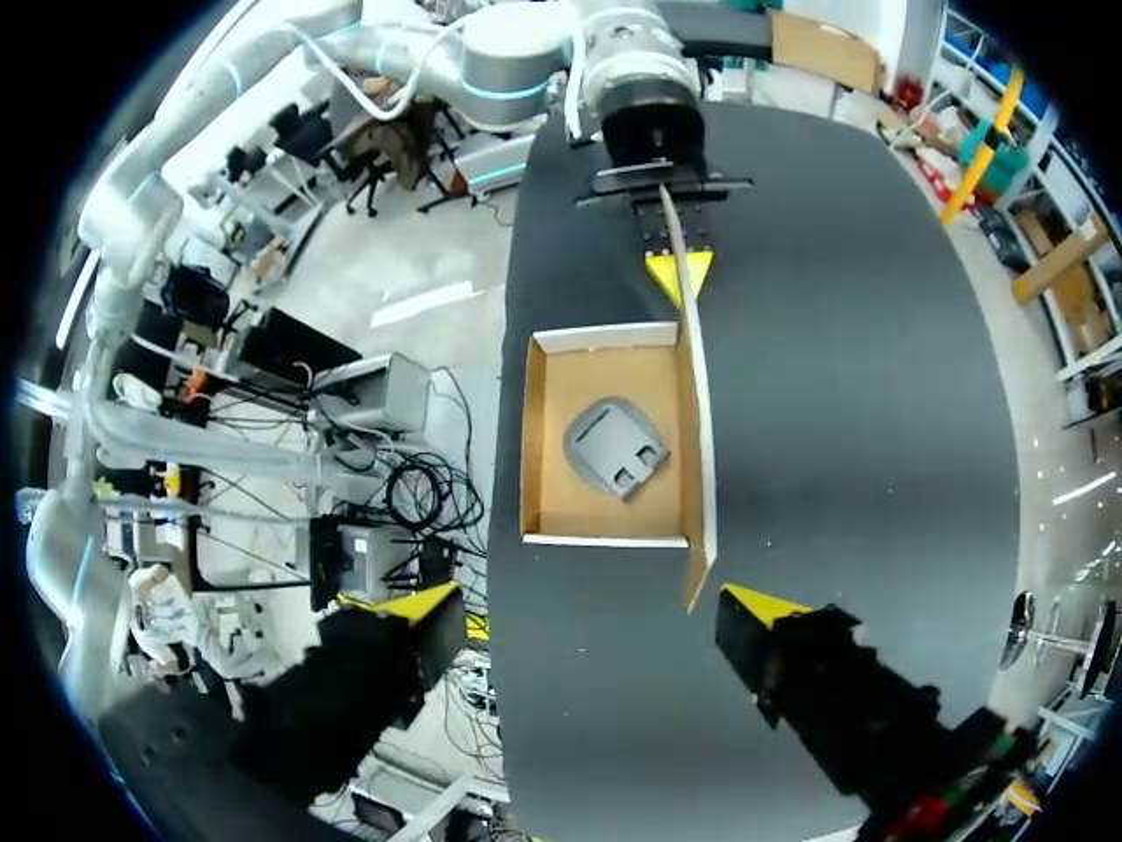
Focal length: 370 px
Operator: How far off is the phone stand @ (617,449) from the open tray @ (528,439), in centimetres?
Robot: ~8.4 centimetres
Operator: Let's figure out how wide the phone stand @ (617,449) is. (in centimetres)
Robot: ~8.8 centimetres
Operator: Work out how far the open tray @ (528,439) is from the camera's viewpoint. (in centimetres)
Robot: ~34.4 centimetres
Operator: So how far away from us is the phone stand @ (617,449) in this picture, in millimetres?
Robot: ~332 millimetres
